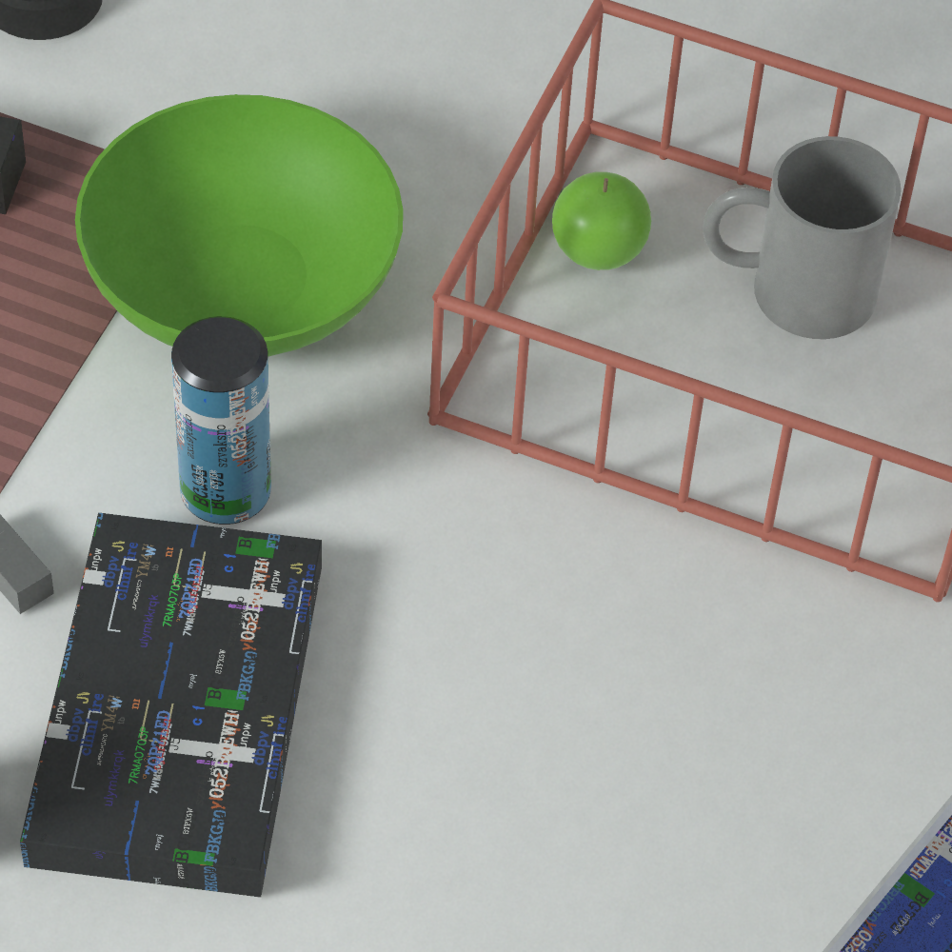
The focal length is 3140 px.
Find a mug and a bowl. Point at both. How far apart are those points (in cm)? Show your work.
Mug: at (806, 256), depth: about 186.5 cm
Bowl: at (240, 219), depth: about 195.2 cm
Offset across the image: about 34.4 cm
Depth offset = 195.2 - 186.5 = 8.7 cm
Total distance = sqrt(offset across the image^2 + depth offset^2) = sqrt(34.4^2 + 8.7^2) = 35.5 cm
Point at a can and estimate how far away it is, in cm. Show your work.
Location: (222, 419)
Edge pixels: (176, 421), (269, 419)
Apparent span = sqrt((269 - 176)^2 + (421 - 419)^2) = 93 px
True span: about 5.2 cm
Depth = focal length * true span / apparent span = 3140 * 5.2 / 93 = 175.6 cm
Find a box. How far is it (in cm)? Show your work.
Location: (174, 705)
Edge pixels: (58, 682), (292, 725)
Apparent span = sqrt((292 - 58)^2 + (725 - 682)^2) = 238 px
True span: about 13.1 cm
Depth = focal length * true span / apparent span = 3140 * 13.1 / 238 = 172.8 cm
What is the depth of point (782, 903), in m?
1.691
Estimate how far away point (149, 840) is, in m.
1.666
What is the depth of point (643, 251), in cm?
195.8
